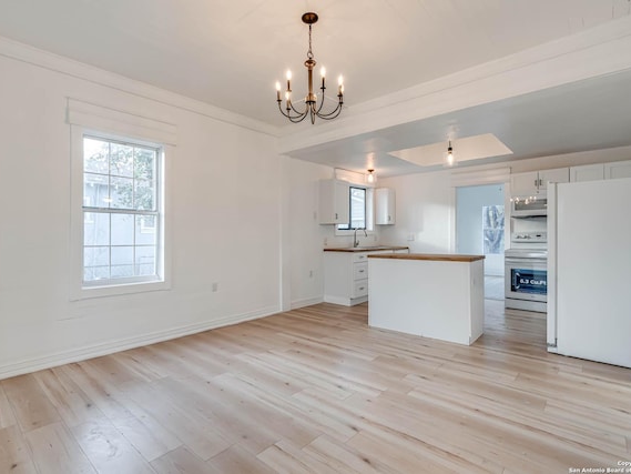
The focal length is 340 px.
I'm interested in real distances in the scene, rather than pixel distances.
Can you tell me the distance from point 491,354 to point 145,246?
12.3ft

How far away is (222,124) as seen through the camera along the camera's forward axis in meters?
4.31

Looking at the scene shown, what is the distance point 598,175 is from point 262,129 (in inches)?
195

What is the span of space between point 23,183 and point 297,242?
11.5ft

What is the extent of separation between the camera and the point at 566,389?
2569 millimetres

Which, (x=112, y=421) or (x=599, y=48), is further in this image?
(x=599, y=48)

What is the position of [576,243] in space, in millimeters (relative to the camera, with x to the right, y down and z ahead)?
(2455, 62, 3238)

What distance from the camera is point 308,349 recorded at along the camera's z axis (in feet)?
11.4

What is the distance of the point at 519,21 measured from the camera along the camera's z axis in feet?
8.18

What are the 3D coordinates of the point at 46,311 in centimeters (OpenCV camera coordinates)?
(-238, 65, 294)

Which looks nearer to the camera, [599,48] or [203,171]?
[599,48]

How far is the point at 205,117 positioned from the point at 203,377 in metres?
3.00

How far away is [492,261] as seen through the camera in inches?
387

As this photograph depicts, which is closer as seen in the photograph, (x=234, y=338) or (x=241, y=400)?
(x=241, y=400)

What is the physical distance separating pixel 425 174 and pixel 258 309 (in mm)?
4418

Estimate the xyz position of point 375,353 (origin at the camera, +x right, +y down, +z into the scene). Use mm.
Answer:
(585, 1143, 3336)

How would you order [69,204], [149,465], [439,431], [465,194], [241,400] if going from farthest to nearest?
[465,194] → [69,204] → [241,400] → [439,431] → [149,465]

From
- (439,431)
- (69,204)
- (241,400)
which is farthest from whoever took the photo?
(69,204)

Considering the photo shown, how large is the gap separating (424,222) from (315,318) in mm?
3497

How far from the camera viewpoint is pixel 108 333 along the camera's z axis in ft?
10.9

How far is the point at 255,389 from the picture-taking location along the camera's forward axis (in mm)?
2547

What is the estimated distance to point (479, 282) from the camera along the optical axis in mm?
3921

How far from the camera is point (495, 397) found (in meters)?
2.42
